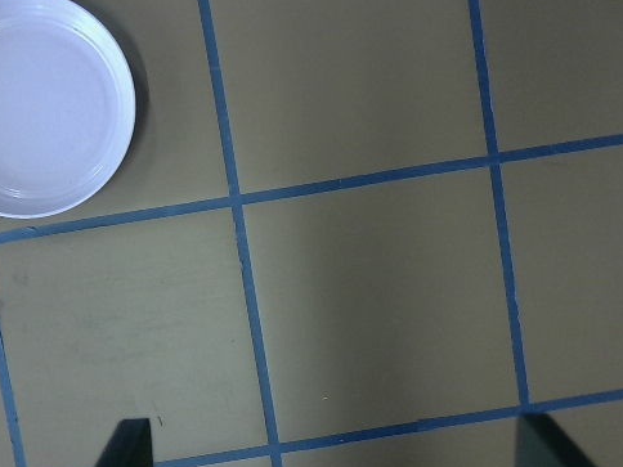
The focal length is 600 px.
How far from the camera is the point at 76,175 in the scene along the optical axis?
532mm

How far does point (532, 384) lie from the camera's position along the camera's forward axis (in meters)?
0.575

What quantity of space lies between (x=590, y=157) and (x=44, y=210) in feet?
1.632

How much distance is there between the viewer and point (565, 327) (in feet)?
1.875

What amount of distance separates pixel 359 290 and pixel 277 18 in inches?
10.25

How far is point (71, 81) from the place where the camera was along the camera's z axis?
52.6cm

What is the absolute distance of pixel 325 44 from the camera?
536 mm

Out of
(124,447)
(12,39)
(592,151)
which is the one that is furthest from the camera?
(592,151)

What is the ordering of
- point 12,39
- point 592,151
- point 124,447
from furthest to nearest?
1. point 592,151
2. point 12,39
3. point 124,447

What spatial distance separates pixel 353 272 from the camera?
557mm

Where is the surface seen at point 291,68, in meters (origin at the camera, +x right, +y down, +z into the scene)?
(-0.018, -0.150, 0.537)

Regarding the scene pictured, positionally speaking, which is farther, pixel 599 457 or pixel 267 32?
pixel 599 457

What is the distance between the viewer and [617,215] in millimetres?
563

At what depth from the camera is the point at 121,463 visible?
0.122 meters

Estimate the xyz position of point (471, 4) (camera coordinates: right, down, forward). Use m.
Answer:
(0.145, -0.208, 0.539)

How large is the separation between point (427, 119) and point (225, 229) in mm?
212

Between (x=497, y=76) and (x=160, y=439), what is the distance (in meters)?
0.461

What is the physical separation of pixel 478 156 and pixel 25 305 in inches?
17.41

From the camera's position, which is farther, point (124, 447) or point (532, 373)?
point (532, 373)

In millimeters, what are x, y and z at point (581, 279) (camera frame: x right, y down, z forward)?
(251, 43, 568)

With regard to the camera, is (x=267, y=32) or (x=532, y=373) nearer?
(x=267, y=32)

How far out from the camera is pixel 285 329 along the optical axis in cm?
56.0

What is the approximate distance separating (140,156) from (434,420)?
0.369 meters
